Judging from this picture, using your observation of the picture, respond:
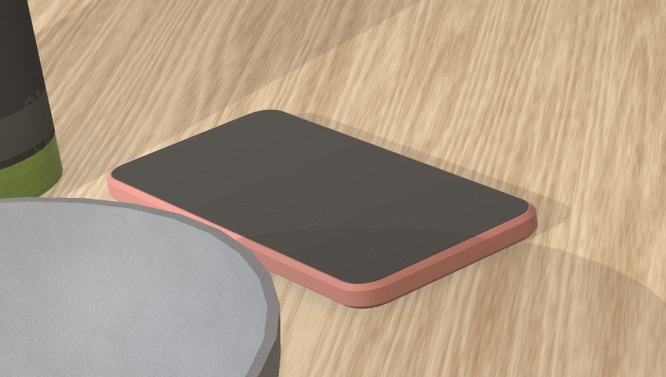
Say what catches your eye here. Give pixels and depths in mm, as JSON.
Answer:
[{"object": "phone", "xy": [327, 206], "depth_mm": 757}]

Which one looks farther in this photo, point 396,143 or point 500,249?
point 396,143

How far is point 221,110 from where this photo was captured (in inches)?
34.40

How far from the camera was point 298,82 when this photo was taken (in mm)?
889

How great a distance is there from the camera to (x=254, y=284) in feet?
1.921

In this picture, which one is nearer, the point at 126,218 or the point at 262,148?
the point at 126,218

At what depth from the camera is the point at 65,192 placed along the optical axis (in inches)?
32.40

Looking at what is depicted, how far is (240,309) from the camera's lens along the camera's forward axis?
0.600 m

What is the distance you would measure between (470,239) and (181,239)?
12.5 cm

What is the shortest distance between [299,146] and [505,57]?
0.109 meters

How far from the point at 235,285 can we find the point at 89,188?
0.231 m

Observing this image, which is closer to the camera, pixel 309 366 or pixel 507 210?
pixel 309 366

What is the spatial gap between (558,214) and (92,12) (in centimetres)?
32.2

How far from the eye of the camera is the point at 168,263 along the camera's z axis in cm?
62.9

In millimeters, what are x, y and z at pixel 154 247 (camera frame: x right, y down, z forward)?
(-47, 16, 631)

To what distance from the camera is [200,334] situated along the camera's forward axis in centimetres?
61.7

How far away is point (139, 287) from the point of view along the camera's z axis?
25.04 inches

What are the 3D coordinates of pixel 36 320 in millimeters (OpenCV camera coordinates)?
(-81, 36, 651)
